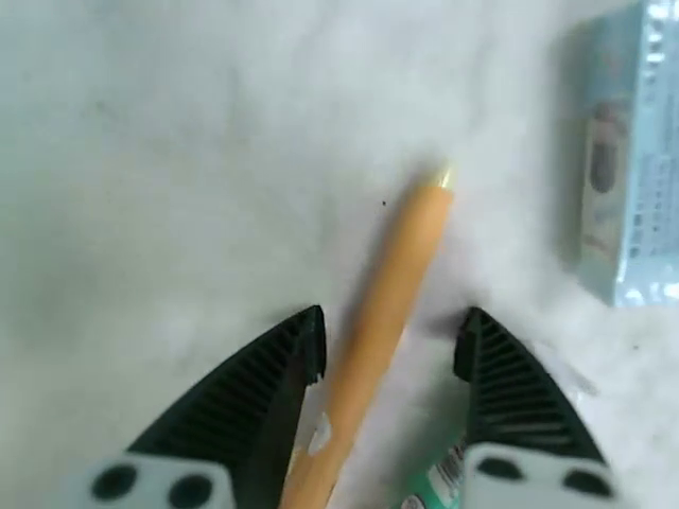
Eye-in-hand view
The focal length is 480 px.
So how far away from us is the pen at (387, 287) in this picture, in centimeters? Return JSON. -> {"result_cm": 13.1}
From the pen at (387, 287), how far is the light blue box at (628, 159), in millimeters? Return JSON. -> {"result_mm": 67}
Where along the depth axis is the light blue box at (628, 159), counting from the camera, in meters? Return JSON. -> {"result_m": 0.116}
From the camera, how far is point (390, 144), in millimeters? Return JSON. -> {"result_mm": 126}
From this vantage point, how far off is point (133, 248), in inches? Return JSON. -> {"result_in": 5.3}
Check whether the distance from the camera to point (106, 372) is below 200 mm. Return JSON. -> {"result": true}
